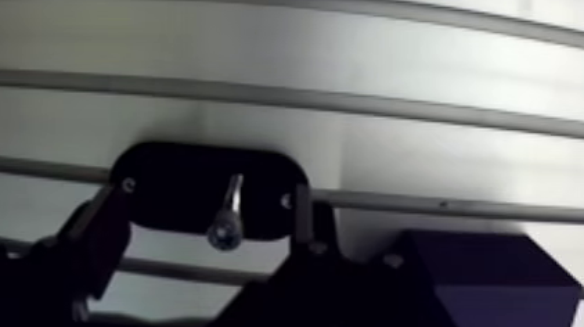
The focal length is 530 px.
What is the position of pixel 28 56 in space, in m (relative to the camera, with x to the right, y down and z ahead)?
(-0.144, -0.058, 0.260)

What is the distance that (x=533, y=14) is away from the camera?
25.2 centimetres

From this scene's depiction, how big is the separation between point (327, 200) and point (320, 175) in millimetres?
17

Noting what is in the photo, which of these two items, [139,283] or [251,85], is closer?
[251,85]

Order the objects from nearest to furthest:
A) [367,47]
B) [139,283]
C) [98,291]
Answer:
1. [98,291]
2. [367,47]
3. [139,283]

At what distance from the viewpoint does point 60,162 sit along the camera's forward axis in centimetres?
27.6

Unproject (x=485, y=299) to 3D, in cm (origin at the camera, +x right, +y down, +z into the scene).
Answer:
(8.2, 5.9, 21.2)

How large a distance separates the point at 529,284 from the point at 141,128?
0.20 m

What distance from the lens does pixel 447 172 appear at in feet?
0.89

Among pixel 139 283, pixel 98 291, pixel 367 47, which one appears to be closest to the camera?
pixel 98 291

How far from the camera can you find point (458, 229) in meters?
0.28

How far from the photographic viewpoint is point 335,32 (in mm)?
257

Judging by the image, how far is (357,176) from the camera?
0.27 meters

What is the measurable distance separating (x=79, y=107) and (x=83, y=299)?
0.16m

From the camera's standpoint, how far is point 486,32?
25.6cm

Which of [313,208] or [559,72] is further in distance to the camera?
[559,72]

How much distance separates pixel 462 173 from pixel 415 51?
6.9 centimetres

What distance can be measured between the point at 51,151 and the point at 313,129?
143mm

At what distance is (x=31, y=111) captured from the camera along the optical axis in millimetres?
266

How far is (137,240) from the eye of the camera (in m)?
0.28

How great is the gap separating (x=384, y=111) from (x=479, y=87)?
2.05 inches

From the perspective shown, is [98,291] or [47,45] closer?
[98,291]

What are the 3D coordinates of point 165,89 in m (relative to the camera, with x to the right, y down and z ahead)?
(-0.066, -0.038, 0.268)
